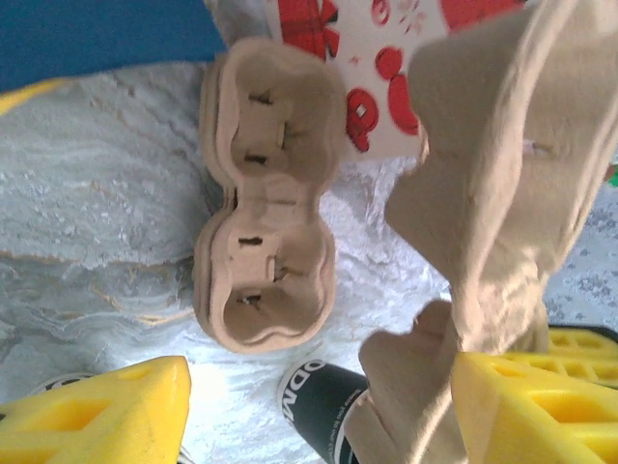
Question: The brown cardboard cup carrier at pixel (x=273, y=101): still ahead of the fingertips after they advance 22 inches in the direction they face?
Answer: no

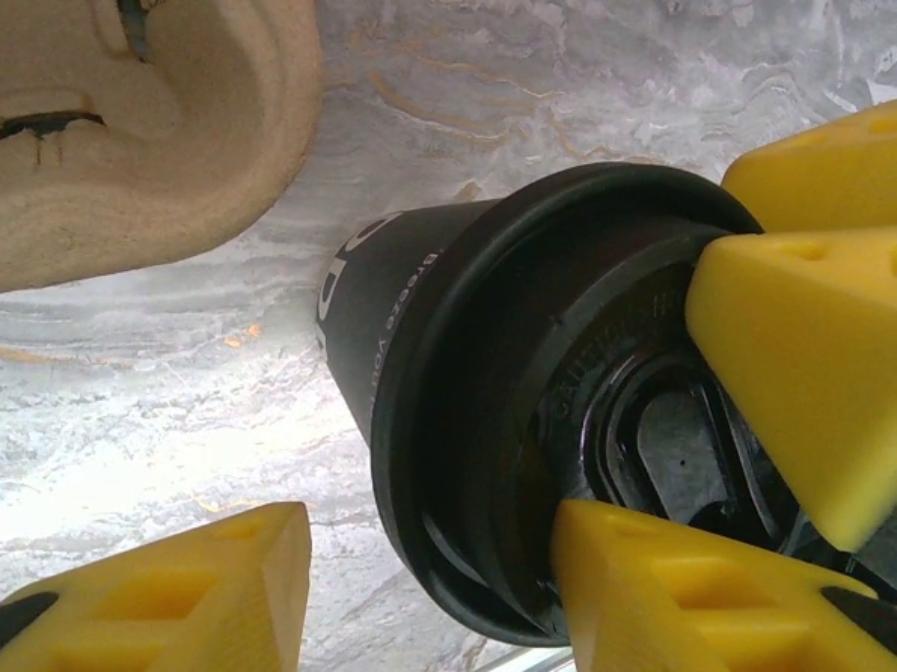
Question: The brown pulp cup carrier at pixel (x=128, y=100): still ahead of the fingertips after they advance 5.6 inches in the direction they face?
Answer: no

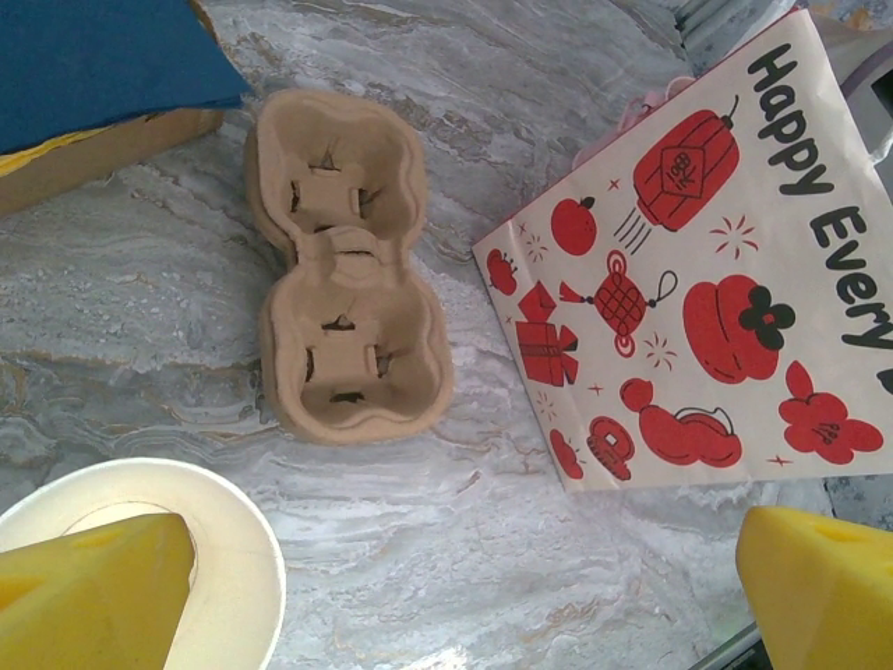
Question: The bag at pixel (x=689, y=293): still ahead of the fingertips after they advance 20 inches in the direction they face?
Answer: no

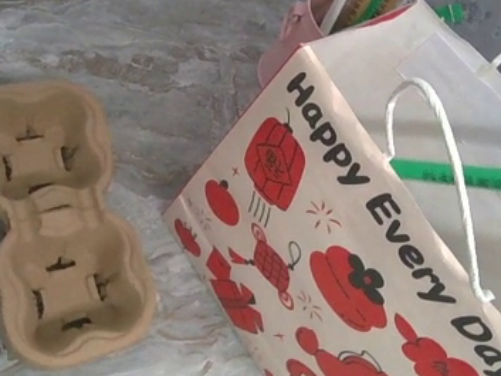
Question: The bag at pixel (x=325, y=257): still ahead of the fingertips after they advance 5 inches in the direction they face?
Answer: yes

